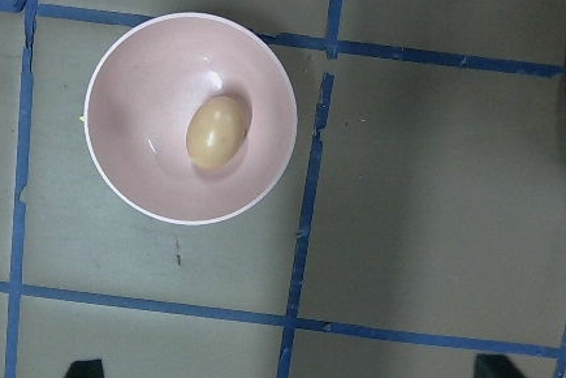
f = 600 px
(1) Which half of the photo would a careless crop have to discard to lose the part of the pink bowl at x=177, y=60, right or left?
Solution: left
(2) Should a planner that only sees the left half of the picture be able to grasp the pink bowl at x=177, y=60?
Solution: yes
